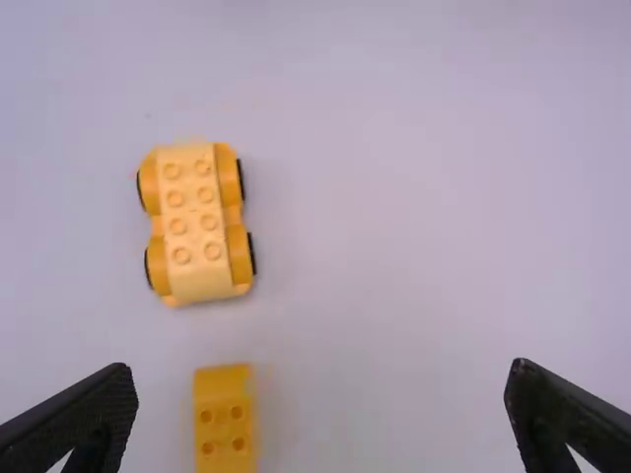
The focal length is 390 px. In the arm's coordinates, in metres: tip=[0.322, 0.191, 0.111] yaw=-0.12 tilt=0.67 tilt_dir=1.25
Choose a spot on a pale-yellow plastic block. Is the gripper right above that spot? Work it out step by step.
Pale-yellow plastic block: pixel (224, 403)
Where the gripper would land: (283, 345)
Error right in the image ≈ -0.032 m
Error up in the image ≈ -0.027 m
Image right, in the arm's axes = (cos(yaw), sin(yaw)) = (cos(-0.12), sin(-0.12)) = (0.993, -0.120)
Image up, in the arm's axes = (-sin(yaw), cos(yaw)) = (0.120, 0.993)
Move = error right × image right + error up × image up = -0.032 × (0.993, -0.120) + (-0.027) × (0.120, 0.993) = (-0.035, -0.023) m
Goal = tip + move = (0.322, 0.191) + (-0.035, -0.023) = (0.287, 0.168) m
Length of the move = √((-0.035)² + (-0.023)²) = 0.042 m
Lined up (within 0.02 m)? 0.042 ≥ 0.02, so no
